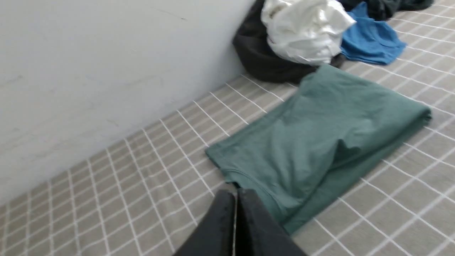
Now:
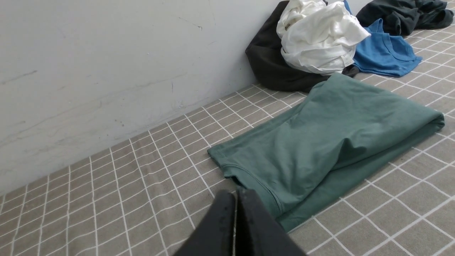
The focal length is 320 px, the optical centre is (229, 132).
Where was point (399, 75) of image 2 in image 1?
[385, 63]
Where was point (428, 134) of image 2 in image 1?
[417, 128]
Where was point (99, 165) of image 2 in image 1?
[98, 168]
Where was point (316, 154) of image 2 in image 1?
[312, 154]
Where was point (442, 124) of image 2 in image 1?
[429, 118]
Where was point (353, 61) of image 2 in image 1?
[340, 49]
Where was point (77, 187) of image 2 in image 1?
[80, 193]
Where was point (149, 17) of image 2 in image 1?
[134, 16]
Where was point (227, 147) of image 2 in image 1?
[224, 147]
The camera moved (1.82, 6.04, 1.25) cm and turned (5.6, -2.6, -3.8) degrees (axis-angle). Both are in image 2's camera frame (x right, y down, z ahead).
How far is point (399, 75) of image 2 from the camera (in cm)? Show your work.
In image 1: (385, 63)
Lens distortion: small
Corrected for the turn = (385, 63) rotated by (-5.6, 2.6, 3.8) degrees = (404, 105)
Shift in y = 105 − 75 = 30 px
Pixels from centre = 105 − 132 = -27 px
Depth = (focal length × move down − pixels from centre × move ahead) / shift = (320 × 6.04 − (-27) × 1.25) / 30 = (1932.8 − (-33.75)) / 30 = 1966.55 / 30 = 65.6 cm
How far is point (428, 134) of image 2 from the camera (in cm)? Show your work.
In image 1: (417, 128)
Lens distortion: small
Corrected for the turn = (417, 128) rotated by (-5.6, 2.6, 3.8) degrees = (437, 173)
Shift in y = 173 − 134 = 39 px
Pixels from centre = 173 − 132 = 41 px
Depth = (focal length × move down − pixels from centre × move ahead) / shift = (320 × 6.04 − 41 × 1.25) / 39 = (1932.8 − 51.25) / 39 = 1881.55 / 39 = 48.2 cm
